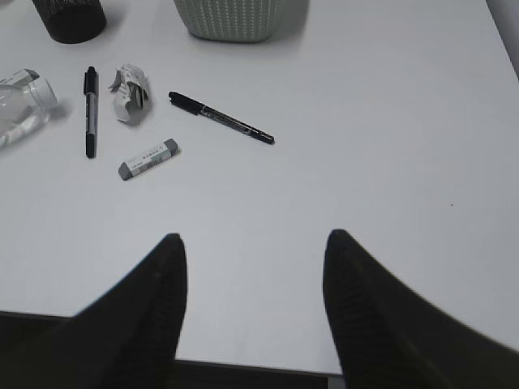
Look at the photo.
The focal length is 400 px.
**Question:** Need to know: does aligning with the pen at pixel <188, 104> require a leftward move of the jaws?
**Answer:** Yep

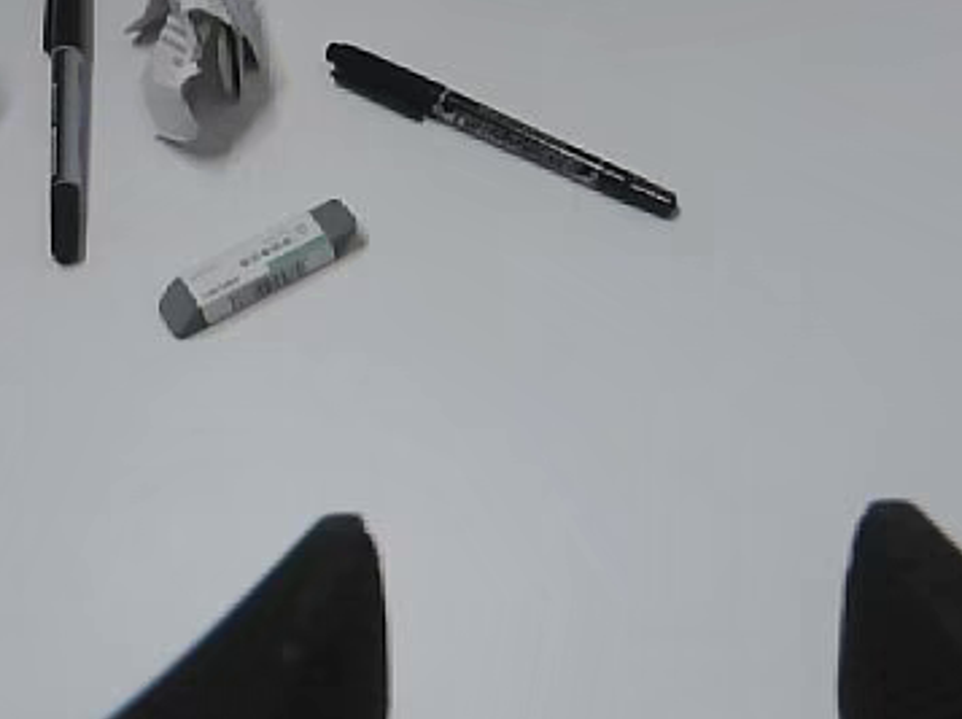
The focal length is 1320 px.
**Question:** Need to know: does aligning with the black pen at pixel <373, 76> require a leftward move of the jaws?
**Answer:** Yep

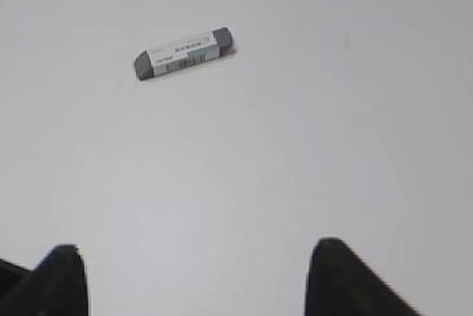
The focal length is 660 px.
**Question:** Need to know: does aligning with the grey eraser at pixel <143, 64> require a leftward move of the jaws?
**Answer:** Yep

